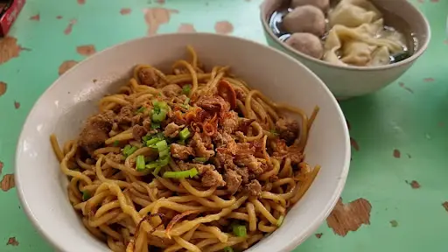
The range from the camera to the wonton wrapper @ 359,45 is 536 mm.
From the viewpoint, the bakso meatball @ 305,20 is farther than the chopped green onion @ 181,174 by approximately 121 mm.
Of the spot at pixel 351,3 and the spot at pixel 269,108, the one nearer the lens is the spot at pixel 269,108.
Along the camera's viewing axis, the spot at pixel 196,80 is 490 mm out.
A string stretched from the bakso meatball @ 305,20 to the wonton wrapper @ 359,45 would measure 44 mm.
